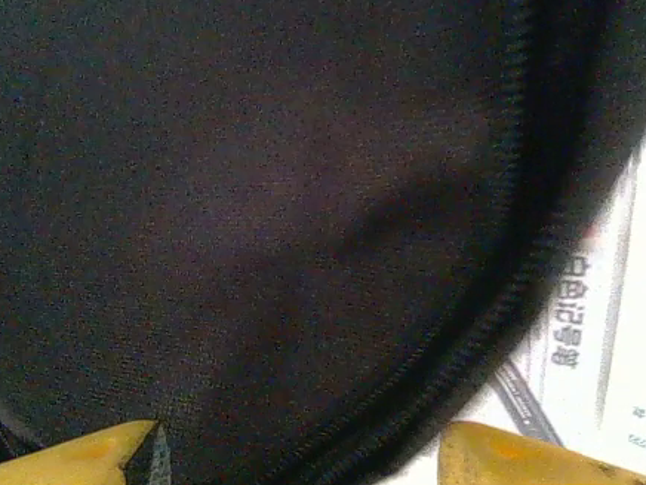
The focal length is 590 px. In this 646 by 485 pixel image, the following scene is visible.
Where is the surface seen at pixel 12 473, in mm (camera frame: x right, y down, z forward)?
(-39, 29, 72)

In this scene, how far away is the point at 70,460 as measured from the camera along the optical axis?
7.5 centimetres

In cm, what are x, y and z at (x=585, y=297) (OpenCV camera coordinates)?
(10.0, 2.1, 22.6)

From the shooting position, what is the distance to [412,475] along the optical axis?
326mm

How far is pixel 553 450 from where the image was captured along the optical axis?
79 millimetres

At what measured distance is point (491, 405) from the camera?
233mm

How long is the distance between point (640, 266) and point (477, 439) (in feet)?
0.515

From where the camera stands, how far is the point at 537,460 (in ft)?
0.250

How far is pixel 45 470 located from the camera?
2.87 inches

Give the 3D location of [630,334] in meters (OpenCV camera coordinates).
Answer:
(0.115, 0.034, 0.222)

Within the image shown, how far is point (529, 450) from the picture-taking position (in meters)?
0.079

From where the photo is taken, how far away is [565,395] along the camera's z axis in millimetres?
249

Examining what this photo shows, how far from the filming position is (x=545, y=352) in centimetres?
24.3
